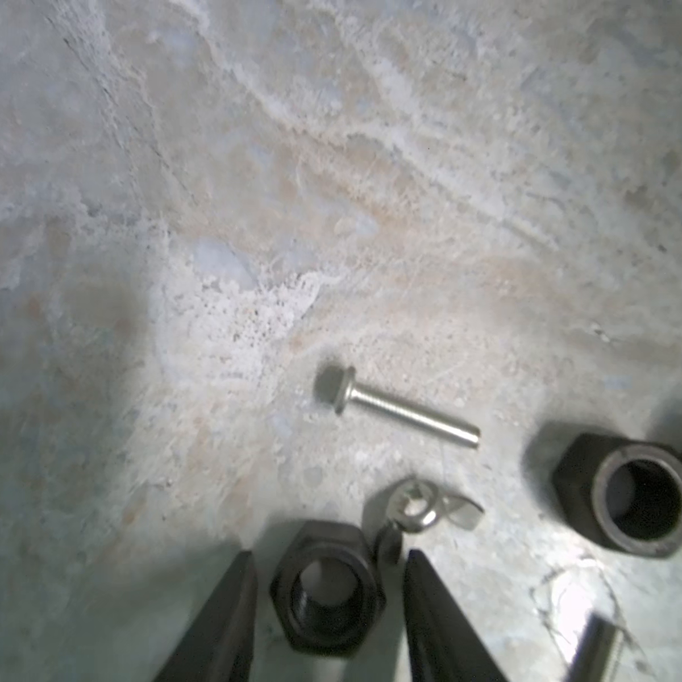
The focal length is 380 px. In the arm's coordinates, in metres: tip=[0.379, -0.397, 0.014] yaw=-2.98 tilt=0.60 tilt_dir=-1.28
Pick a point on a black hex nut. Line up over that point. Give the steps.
Black hex nut: at (327, 590)
Going straight down, the gripper lands at: (326, 560)
Gap right in the picture ≈ 0.001 m
Gap up in the picture ≈ -0.006 m
Picture right, in the arm's axes = (cos(yaw), sin(yaw)) = (cos(-2.98), sin(-2.98)) = (-0.987, -0.161)
Picture up, in the arm's axes = (-sin(yaw), cos(yaw)) = (0.161, -0.987)
Move = gap right × picture right + gap up × picture up = 0.001 × (-0.987, -0.161) + (-0.006) × (0.161, -0.987) = (-0.002, 0.006) m
New position = tip + move = (0.379, -0.397) + (-0.002, 0.006) = (0.377, -0.391) m
Length of the move = √((-0.002)² + 0.006²) = 0.006 m
Lined up before the move (within 0.02 m)? 0.006 < 0.02, so yes
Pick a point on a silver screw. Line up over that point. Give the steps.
Silver screw: at (399, 407)
Going straight down, the gripper lands at: (326, 560)
Gap right in the picture ≈ 0.019 m
Gap up in the picture ≈ 0.035 m
Picture right, in the arm's axes = (cos(yaw), sin(yaw)) = (cos(-2.98), sin(-2.98)) = (-0.987, -0.161)
Picture up, in the arm's axes = (-sin(yaw), cos(yaw)) = (0.161, -0.987)
Move = gap right × picture right + gap up × picture up = 0.019 × (-0.987, -0.161) + 0.035 × (0.161, -0.987) = (-0.013, -0.038) m
New position = tip + move = (0.379, -0.397) + (-0.013, -0.038) = (0.366, -0.435) m
Length of the move = √((-0.013)² + (-0.038)²) = 0.040 m
Lined up before the move (within 0.02 m)? 0.040 ≥ 0.02, so no
